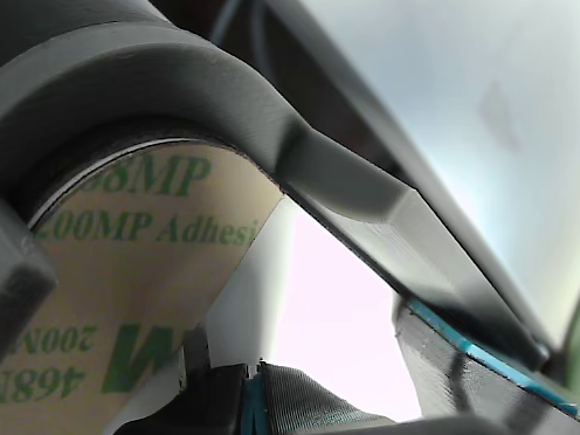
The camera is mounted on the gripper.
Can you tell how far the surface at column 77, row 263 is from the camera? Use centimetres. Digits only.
9.4
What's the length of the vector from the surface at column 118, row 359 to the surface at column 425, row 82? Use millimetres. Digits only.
214
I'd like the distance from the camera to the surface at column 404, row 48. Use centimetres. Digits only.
27.9
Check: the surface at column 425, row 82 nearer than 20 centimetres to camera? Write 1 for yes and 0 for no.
0
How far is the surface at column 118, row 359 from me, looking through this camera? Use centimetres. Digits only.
10.7
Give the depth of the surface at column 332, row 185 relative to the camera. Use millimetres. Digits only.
115
